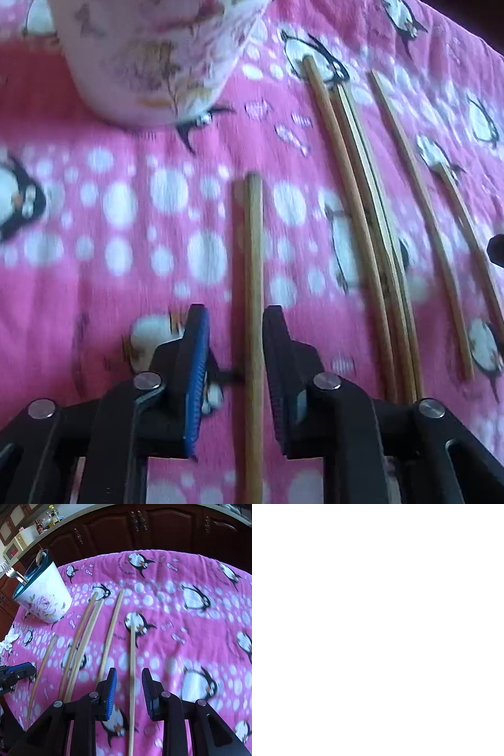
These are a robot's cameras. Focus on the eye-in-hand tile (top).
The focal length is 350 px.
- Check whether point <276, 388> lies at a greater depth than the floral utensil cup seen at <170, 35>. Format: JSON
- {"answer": false}
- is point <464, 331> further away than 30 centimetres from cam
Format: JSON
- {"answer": false}
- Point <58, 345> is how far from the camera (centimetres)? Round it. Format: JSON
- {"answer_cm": 12}
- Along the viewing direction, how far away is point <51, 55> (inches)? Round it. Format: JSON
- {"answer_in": 6}
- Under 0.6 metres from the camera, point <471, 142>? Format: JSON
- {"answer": true}
